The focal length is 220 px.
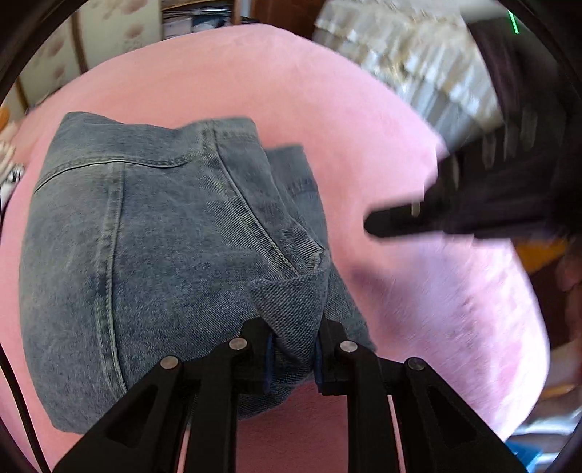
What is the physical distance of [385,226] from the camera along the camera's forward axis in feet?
0.39

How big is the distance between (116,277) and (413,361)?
0.17 m

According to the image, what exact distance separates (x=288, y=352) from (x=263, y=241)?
0.218 ft

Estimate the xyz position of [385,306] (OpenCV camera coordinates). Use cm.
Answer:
(7.1, 4.5, 15.3)

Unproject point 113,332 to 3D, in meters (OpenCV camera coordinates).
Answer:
(-0.114, 0.055, 0.103)

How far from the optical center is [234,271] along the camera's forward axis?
0.399 ft

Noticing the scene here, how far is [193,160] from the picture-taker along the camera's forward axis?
159 millimetres

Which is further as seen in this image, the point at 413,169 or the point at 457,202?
the point at 413,169

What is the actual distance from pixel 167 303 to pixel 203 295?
0.080 feet

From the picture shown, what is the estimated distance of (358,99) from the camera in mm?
303

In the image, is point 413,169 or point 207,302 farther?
point 413,169

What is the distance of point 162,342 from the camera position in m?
0.10

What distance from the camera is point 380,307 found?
15.3 cm

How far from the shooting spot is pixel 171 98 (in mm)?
263

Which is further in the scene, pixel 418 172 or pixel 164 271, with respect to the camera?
pixel 418 172

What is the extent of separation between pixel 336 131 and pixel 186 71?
0.38 meters

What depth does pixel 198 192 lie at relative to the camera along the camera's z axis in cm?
14.8

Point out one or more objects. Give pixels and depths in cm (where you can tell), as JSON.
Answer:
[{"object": "pink bed cover", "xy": [327, 116], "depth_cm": 26.0}, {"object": "striped bed", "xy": [418, 54]}, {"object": "blue denim jacket", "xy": [153, 262], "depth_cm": 12.5}]
